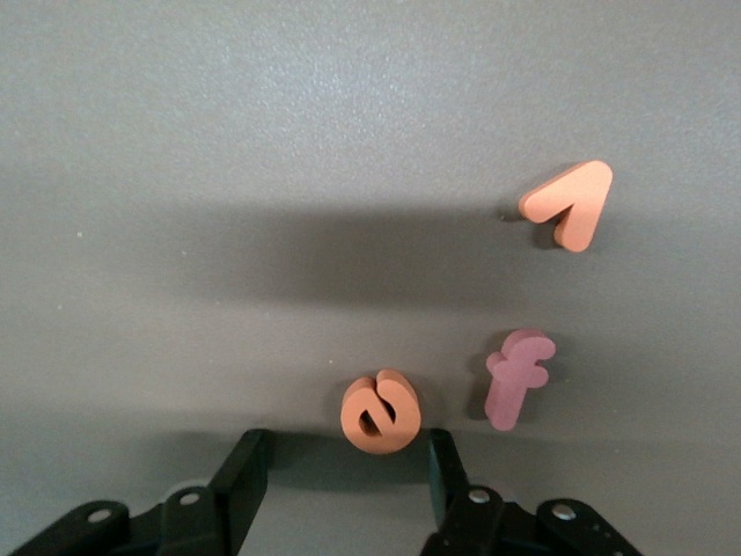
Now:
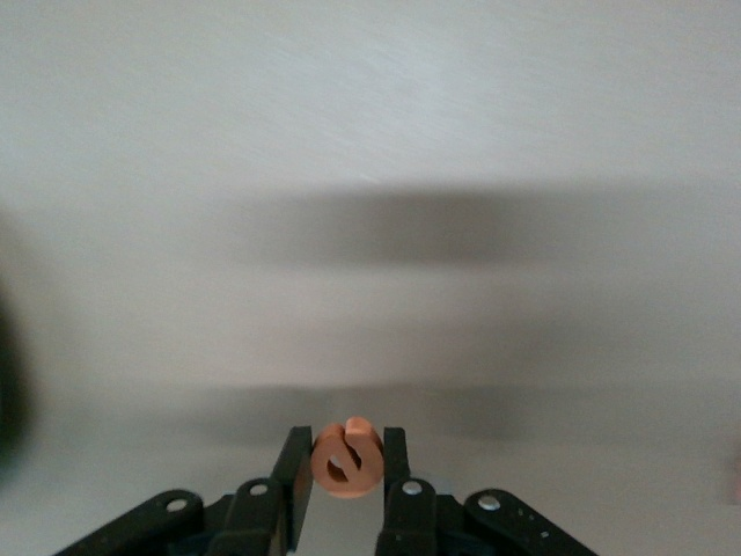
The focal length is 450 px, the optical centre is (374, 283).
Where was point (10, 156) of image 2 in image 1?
out of view
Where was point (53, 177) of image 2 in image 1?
out of view
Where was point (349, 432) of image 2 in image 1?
moved
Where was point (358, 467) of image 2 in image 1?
moved
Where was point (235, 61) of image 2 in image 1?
out of view
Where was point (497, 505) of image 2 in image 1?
on the gripper
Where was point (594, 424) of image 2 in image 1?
[291, 297]
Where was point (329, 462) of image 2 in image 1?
moved
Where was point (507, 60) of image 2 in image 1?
out of view
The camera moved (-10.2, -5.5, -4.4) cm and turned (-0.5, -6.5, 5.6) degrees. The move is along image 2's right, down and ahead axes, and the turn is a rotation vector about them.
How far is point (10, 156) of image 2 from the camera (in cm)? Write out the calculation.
In image 1: out of view, so can't triangulate
Depth ≈ 18.2 cm
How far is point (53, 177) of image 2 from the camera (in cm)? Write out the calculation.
In image 1: out of view, so can't triangulate
Depth ≈ 18.2 cm
